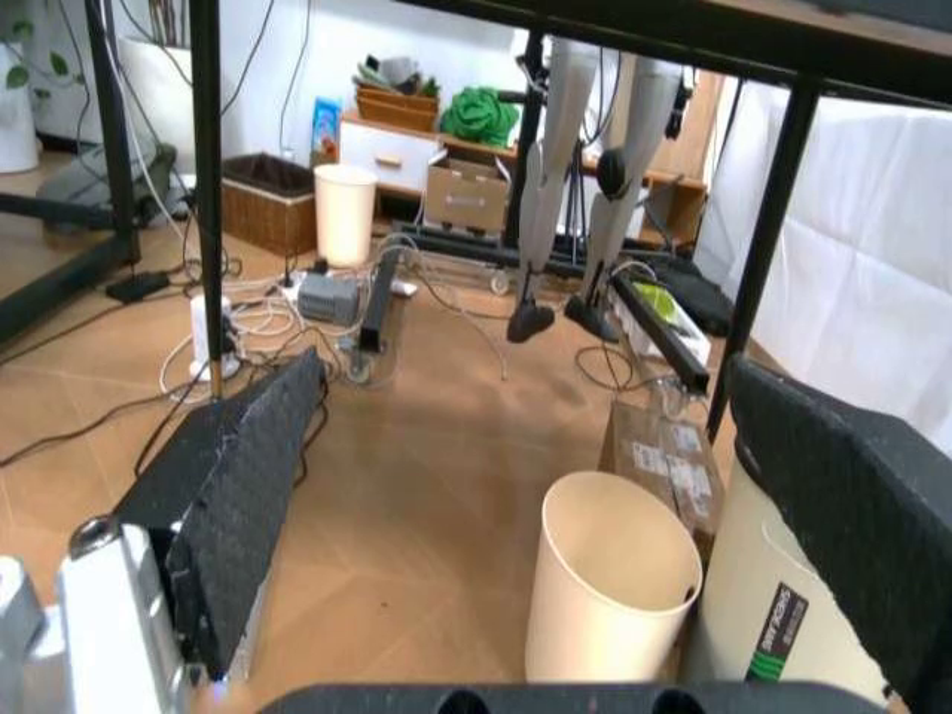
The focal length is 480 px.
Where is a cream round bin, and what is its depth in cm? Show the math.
Location: (345, 189)
Endpoints: (317, 215), (372, 215)
Apparent size = 372 − 317 = 55 px
True size ≈ 21.2 cm
Depth = focal length × true size / apparent size = 480 × 21.2 / 55 = 185.0 cm
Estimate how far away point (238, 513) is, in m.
0.08
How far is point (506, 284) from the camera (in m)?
2.01
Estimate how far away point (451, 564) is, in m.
0.94
